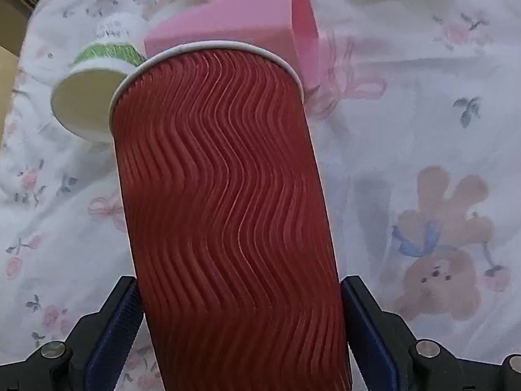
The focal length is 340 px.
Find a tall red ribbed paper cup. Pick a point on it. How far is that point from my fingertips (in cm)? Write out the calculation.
Where the fingertips would meet: at (242, 288), depth ≈ 12.9 cm
Tall red ribbed paper cup: at (218, 173), depth ≈ 9.4 cm
Ahead = object depth - fingertip depth = 9.4 - 12.9 = -3.5 cm
Right of the fingertips ≈ -0.7 cm
Down from the fingertips ≈ -4.2 cm
Straight-line distance = √(ahead² + right² + down²) = √((-3.5)² + (-0.7)² + (-4.2)²) = 5.5 cm
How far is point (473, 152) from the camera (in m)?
0.143
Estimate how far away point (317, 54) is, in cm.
19.1
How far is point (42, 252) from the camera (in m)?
0.231
